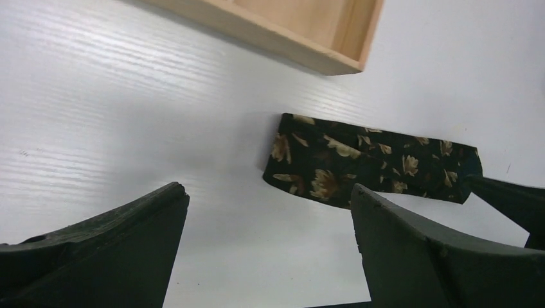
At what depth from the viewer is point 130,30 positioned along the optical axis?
192mm

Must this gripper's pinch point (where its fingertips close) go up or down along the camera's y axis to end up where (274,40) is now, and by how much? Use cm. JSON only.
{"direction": "up", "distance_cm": 10.1}

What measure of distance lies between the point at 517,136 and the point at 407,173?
248 mm

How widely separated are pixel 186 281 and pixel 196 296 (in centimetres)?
1.9

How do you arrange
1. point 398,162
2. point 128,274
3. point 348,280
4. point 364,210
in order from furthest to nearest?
1. point 348,280
2. point 398,162
3. point 364,210
4. point 128,274

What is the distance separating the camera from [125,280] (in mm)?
91

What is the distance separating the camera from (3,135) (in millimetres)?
175

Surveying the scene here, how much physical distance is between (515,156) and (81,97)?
56.6 cm

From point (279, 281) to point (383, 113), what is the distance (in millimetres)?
210

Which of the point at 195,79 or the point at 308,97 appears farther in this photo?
the point at 308,97

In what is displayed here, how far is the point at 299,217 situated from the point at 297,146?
0.098 m

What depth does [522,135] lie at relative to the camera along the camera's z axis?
0.430m

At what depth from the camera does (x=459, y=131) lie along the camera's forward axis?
1.194 feet

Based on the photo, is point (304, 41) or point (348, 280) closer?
point (304, 41)

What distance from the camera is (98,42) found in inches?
7.29

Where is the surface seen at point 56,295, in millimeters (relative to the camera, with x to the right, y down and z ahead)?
(-51, 32, 64)

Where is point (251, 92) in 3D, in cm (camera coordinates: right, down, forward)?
(-2.1, -5.5, 23.7)

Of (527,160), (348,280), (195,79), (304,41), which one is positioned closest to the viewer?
(304,41)

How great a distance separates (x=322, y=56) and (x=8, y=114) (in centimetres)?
21.2

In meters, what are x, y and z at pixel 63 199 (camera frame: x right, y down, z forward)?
(-0.150, 0.030, 0.194)

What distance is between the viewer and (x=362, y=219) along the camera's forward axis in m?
0.126

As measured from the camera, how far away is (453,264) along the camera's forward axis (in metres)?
0.060

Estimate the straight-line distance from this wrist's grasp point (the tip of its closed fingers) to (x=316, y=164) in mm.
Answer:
75

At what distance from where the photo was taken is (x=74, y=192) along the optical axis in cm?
19.7

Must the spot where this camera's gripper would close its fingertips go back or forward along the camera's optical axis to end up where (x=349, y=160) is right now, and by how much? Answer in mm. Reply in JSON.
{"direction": "forward", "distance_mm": 70}

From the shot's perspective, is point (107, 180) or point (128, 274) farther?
point (107, 180)

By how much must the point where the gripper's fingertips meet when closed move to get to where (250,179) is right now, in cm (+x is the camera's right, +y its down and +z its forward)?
(-1.9, 0.3, 10.2)
